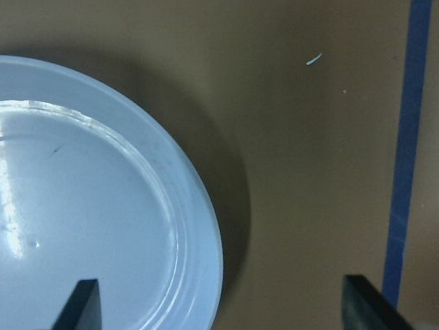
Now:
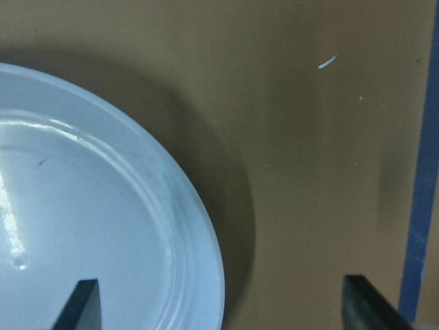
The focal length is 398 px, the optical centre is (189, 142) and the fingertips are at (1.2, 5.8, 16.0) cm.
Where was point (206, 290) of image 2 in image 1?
[206, 267]
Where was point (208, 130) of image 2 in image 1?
[208, 120]
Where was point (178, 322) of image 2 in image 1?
[180, 298]
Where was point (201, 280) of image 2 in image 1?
[202, 258]
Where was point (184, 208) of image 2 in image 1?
[187, 192]
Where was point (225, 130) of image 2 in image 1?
[223, 120]
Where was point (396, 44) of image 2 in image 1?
[375, 43]
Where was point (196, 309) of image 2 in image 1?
[196, 286]
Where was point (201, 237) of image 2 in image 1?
[202, 218]
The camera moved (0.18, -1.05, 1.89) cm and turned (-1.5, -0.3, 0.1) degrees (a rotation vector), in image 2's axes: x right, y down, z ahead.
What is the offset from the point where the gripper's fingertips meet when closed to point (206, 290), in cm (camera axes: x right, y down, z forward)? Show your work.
Same point in image 1: (206, 267)
Lens distortion: small
With the camera's turn undone = (206, 267) rotated by (1.5, 0.3, -0.1) degrees = (208, 256)
Disparity in y = 256 − 290 = -34 px
Pixels from centre = 256 − 142 = 114 px
Depth = (focal length × move down − pixels from centre × move ahead) ÷ disparity = (398 × (-1.05) − 114 × 1.89) ÷ (-34) = (-417.9 − 215.46) ÷ (-34) = -633.36 ÷ (-34) = 18.6 cm
Right of the camera = (x − centre x) × depth ÷ focal length = (206 − 189) × 18.6 ÷ 398 = 0.8 cm
Down from the camera = (y − centre y) × depth ÷ focal length = (290 − 142) × 18.6 ÷ 398 = 6.9 cm
From the fingertips = (right, down, depth) − fingertips = (0.8, 6.9, 18.6) − (1.2, 5.8, 16.0) = (-0.4, 1.1, 2.6) cm
Would the fingertips close on that exact spot? no
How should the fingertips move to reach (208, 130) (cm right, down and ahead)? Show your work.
Same point in image 1: (208, 120)
Lens distortion: small
With the camera's turn undone = (208, 120) rotated by (1.5, 0.3, -0.1) degrees = (210, 109)
Disparity in y = 109 − 130 = -21 px
Pixels from centre = 109 − 142 = -33 px
Depth = (focal length × move down − pixels from centre × move ahead) ÷ disparity = (398 × (-1.05) − (-33) × 1.89) ÷ (-21) = (-417.9 − (-62.37)) ÷ (-21) = -355.53 ÷ (-21) = 16.9 cm
Right of the camera = (x − centre x) × depth ÷ focal length = (208 − 189) × 16.9 ÷ 398 = 0.8 cm
Down from the camera = (y − centre y) × depth ÷ focal length = (130 − 142) × 16.9 ÷ 398 = -0.5 cm
From the fingertips = (right, down, depth) − fingertips = (0.8, -0.5, 16.9) − (1.2, 5.8, 16.0) = (-0.4, -6.3, 0.9) cm
Would the fingertips close on that exact spot? no
